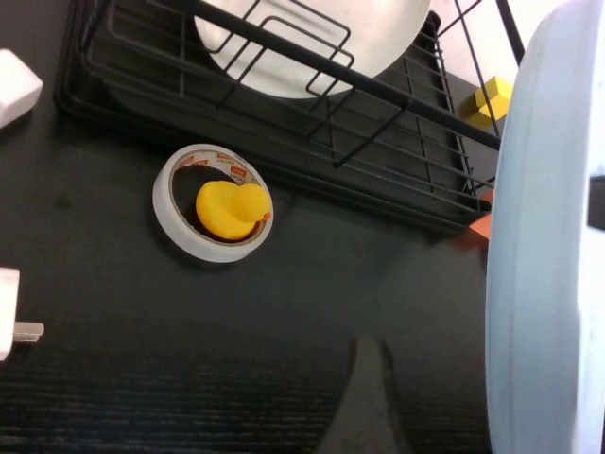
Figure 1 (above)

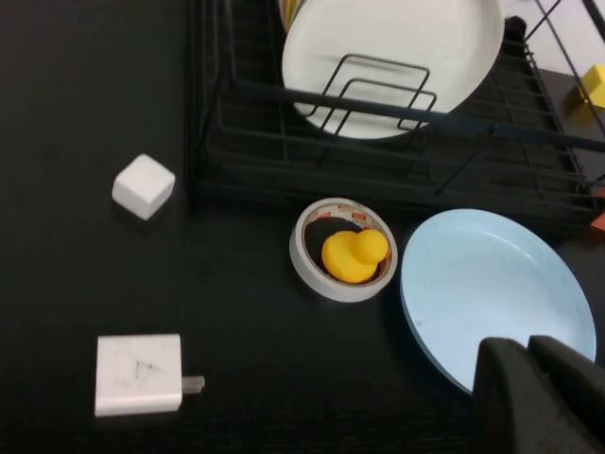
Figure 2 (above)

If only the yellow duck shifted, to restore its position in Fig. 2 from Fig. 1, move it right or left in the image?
Right.

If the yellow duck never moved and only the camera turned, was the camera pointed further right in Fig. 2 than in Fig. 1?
No.

